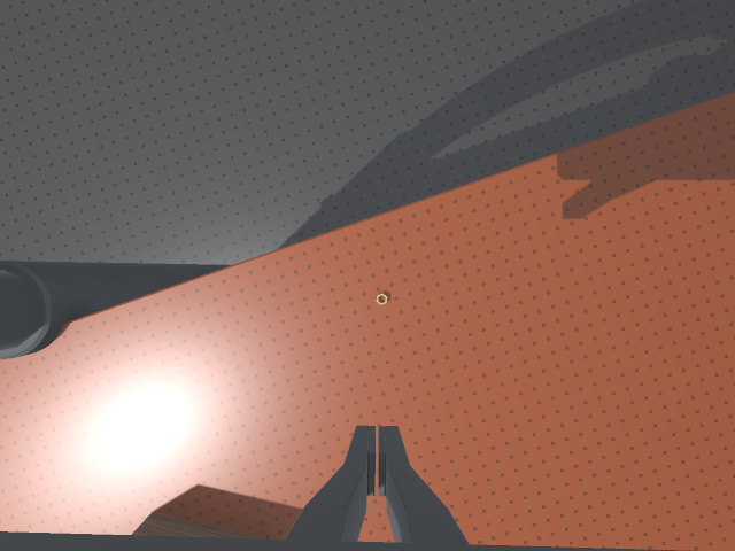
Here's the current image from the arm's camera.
To line the gripper up with the point at (177, 437), it needs to move 191 mm left.
In the camera picture, the jaws need to travel toward the point at (596, 482) by going down.
The forward offset of the point at (683, 396) from the gripper's fingertips along the gripper's pointing direction is 236 mm.
Moving straight along its axis, the tool tip reaches the level of the point at (177, 437) after 234 mm.
Relative to the jaws, the side-to-side position of the point at (596, 482) is 204 mm right.
Compared with the jaws, the point at (683, 396) is off to the right.
